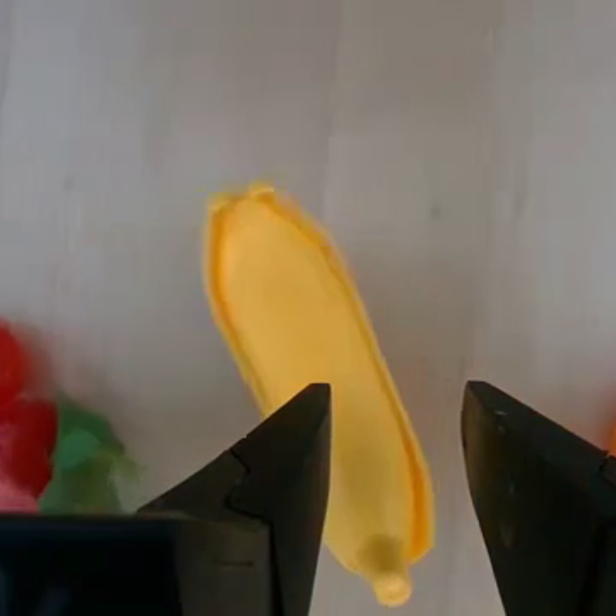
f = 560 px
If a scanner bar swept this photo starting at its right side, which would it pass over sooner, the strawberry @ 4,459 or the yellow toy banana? the yellow toy banana
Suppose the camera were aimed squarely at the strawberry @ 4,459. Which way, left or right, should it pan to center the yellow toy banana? right
